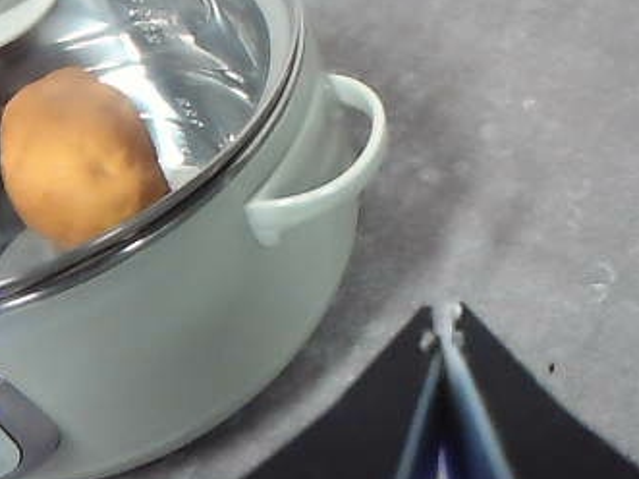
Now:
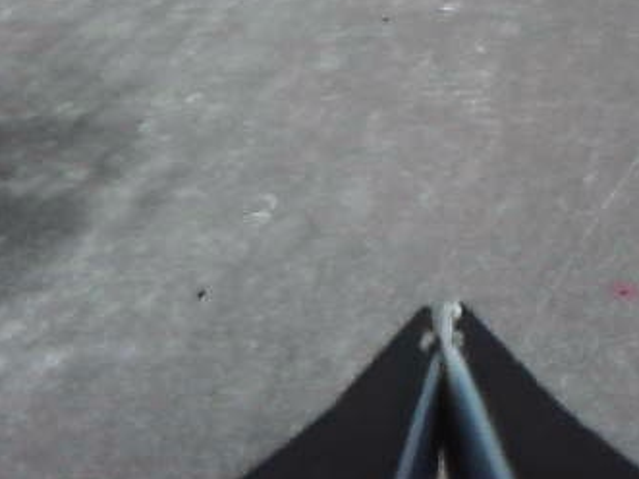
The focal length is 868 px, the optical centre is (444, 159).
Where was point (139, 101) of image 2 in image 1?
[478, 92]
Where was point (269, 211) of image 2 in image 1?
[608, 285]
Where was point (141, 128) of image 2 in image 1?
[483, 132]
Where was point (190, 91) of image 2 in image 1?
[525, 93]
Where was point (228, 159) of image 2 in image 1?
[567, 201]
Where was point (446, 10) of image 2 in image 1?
out of view
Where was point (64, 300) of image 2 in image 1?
hidden
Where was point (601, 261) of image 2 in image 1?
out of view
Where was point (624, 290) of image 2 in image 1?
out of view
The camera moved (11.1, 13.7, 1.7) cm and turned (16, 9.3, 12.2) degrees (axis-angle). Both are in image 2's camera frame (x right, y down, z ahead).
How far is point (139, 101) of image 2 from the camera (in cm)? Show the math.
Same point in image 1: (478, 92)
Lens distortion: small
With the camera's turn undone = (478, 92) rotated by (-16, -9.3, -12.2) degrees = (347, 346)
Parallax in y = 346 - 101 = 245 px
Pixels from centre = 346 - 159 = 187 px
Depth = (focal length * move down - pixels from centre * move ahead) / parallax = (868 * 13.7 - 187 * 1.7) / 245 = (11891.6 - 317.9) / 245 = 11573.7 / 245 = 47.2 cm
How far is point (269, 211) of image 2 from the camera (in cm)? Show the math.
Same point in image 1: (608, 285)
Lens distortion: small
With the camera's turn undone = (608, 285) rotated by (-16, -9.3, -12.2) degrees = (523, 517)
Parallax in y = 517 - 211 = 306 px
Pixels from centre = 517 - 159 = 358 px
Depth = (focal length * move down - pixels from centre * move ahead) / parallax = (868 * 13.7 - 358 * 1.7) / 306 = (11891.6 - 608.6) / 306 = 11283 / 306 = 36.9 cm
